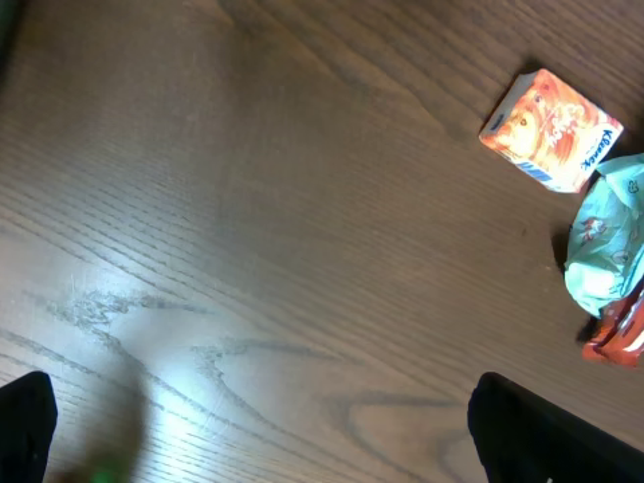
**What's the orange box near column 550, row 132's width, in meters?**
Roughly 0.074 meters

